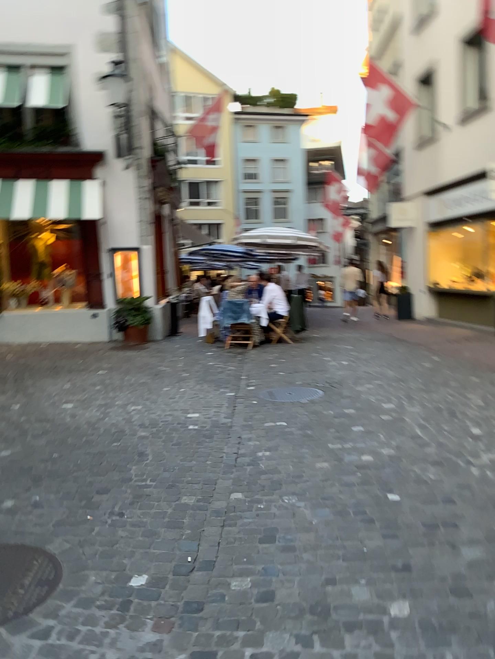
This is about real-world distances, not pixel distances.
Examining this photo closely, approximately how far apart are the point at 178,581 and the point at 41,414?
10.0 feet

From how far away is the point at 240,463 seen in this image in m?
3.86

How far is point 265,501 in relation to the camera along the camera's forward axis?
3.19 meters

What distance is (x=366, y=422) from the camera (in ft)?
15.3

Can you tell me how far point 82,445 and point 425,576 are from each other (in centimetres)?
276

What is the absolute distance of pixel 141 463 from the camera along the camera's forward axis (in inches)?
152

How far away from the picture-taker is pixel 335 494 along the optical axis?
323 cm

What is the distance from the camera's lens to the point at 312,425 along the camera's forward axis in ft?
15.4

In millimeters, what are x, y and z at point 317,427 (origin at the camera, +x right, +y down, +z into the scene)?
(597, 888, 4609)

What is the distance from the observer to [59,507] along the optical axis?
3121 mm

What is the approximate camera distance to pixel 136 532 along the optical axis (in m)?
2.83

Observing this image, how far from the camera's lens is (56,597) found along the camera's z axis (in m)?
2.26

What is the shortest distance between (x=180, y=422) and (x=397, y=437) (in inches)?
73.4

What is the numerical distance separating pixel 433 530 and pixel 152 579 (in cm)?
140

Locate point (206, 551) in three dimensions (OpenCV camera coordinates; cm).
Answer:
(-20, 111, 265)

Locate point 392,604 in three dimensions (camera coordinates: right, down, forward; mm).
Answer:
(577, 1123, 2166)

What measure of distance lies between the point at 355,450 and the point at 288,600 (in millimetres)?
1863
